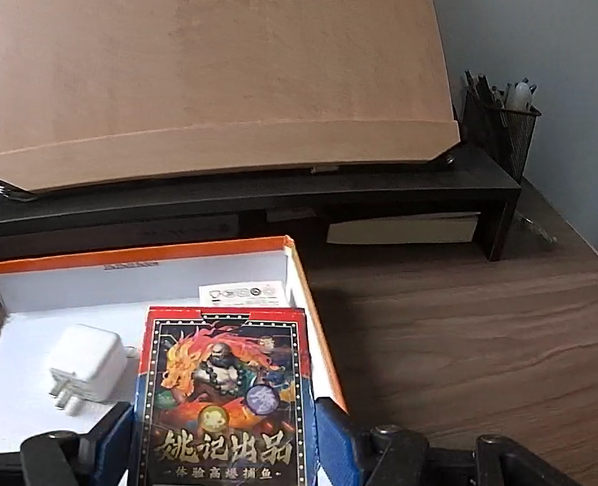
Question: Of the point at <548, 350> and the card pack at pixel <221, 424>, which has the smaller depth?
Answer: card pack at pixel <221, 424>

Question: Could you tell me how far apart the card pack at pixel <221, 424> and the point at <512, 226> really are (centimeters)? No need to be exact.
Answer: 43

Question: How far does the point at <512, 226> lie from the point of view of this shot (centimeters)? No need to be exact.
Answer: 48

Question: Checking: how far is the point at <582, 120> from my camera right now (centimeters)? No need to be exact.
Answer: 61

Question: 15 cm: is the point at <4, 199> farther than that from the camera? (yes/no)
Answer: Yes.

